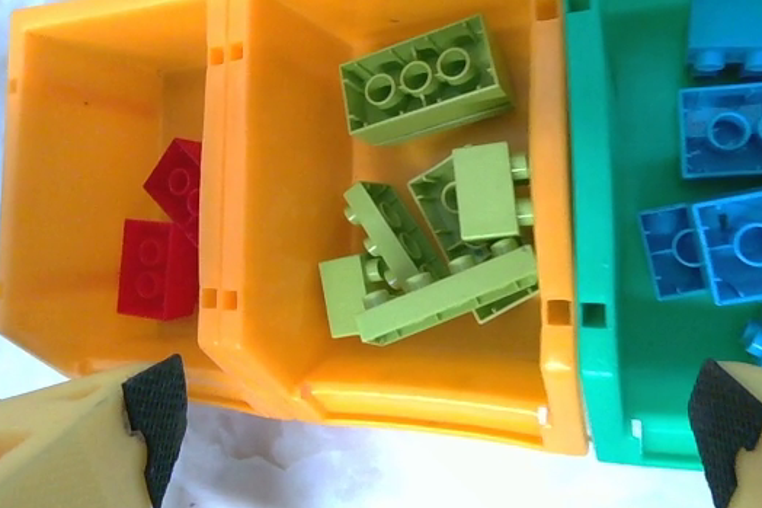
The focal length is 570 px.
To crop the red lego at pixel x=159, y=278 out of this picture while leaving the green brick at pixel x=439, y=80 in, which edge, left or right, should the crop come from? left
Sliding the green brick at pixel x=439, y=80 away from the red lego at pixel x=159, y=278? Push it left or right, as the camera sees it? right
